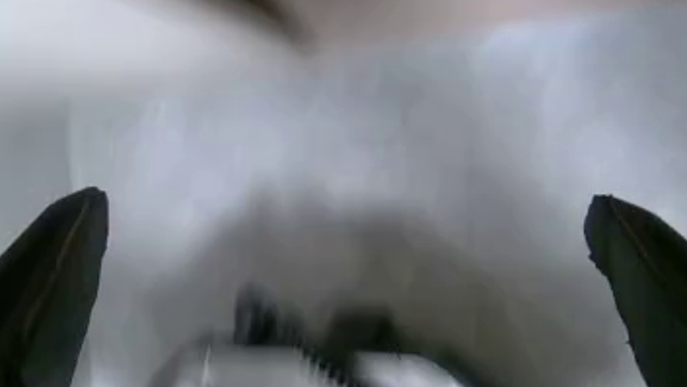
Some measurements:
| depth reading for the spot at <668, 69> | 64 cm |
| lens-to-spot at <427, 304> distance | 74 cm |
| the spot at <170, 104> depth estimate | 84 cm |
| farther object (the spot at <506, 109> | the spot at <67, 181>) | the spot at <67, 181> |
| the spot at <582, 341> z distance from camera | 68 cm |
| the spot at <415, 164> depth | 74 cm |
